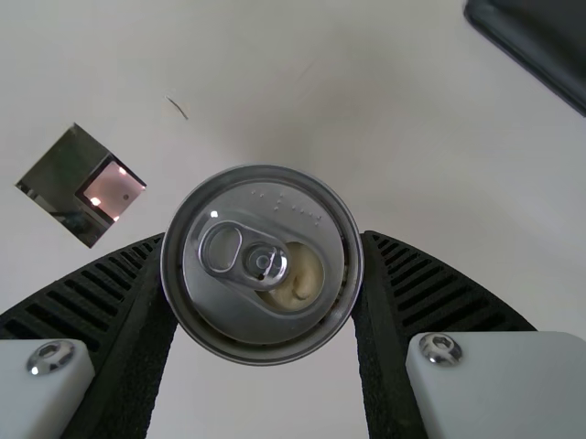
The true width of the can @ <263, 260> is 2 in.
